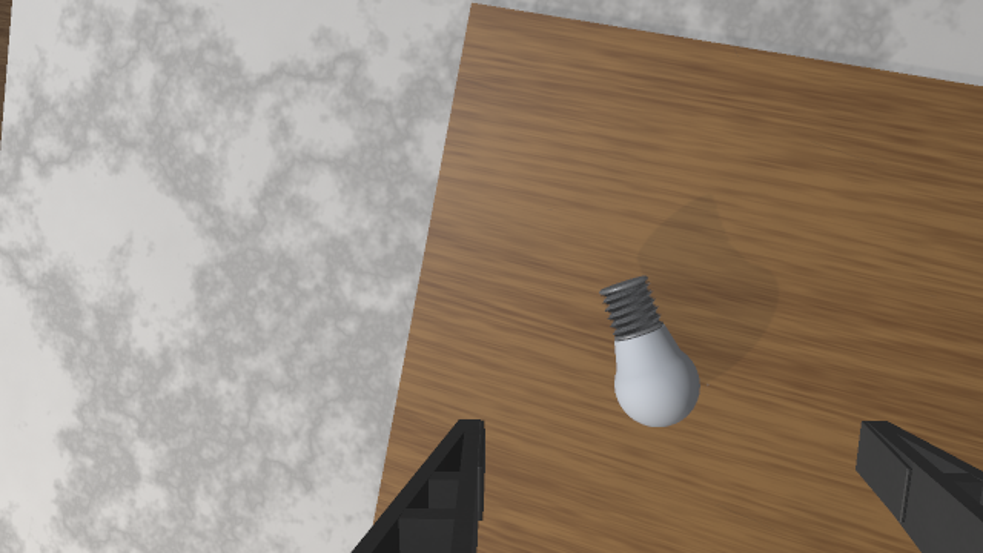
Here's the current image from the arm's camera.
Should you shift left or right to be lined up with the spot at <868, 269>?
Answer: Compared with the jaws, the spot at <868, 269> is off to the right.
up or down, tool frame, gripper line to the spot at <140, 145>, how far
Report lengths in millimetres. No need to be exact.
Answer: The up/down move of the end effector in its own frame that lines it up with the spot at <140, 145> is 18 mm up.
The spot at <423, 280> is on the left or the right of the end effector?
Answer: Relative to the gripper, the spot at <423, 280> is on the left.
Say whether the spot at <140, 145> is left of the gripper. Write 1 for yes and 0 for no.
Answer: 1
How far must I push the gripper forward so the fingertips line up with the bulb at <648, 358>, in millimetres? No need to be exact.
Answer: The approach depth from the fingertips to the bulb at <648, 358> is about 225 mm.
